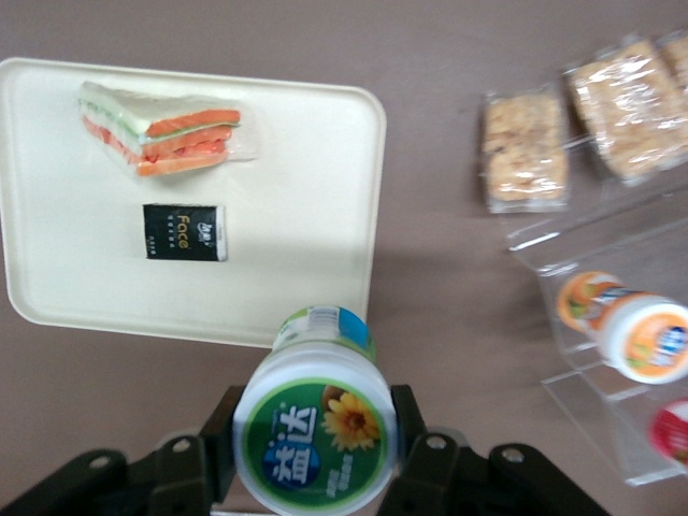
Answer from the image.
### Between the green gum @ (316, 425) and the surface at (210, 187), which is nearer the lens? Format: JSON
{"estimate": "green gum @ (316, 425)"}

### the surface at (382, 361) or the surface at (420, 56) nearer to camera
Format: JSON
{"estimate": "surface at (420, 56)"}

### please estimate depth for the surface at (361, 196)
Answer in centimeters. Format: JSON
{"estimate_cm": 41.0}

